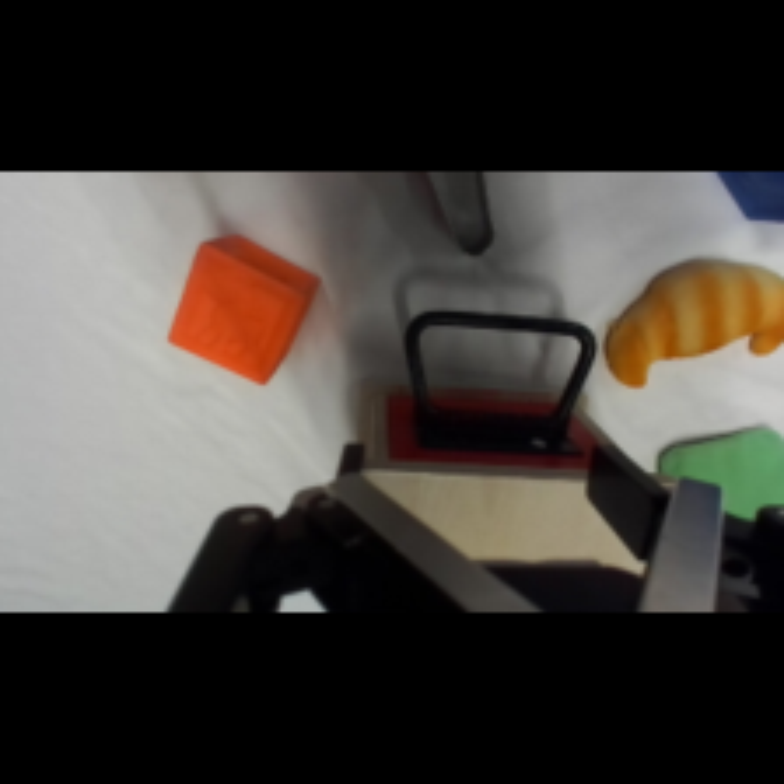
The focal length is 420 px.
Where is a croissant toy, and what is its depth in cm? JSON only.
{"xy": [701, 320], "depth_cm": 24.9}
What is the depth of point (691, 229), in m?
0.252
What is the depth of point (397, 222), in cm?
24.9
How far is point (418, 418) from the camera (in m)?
0.242
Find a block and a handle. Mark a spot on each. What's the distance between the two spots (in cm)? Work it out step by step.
Block: pixel (243, 309), depth ≈ 21.8 cm
Handle: pixel (498, 372), depth ≈ 28.6 cm
Offset across the image ≈ 15.1 cm
Depth offset = 28.6 - 21.8 = 6.8 cm
Straight-line distance = √(offset across the image² + depth offset²) = √(15.1² + 6.8²) = 16.6 cm
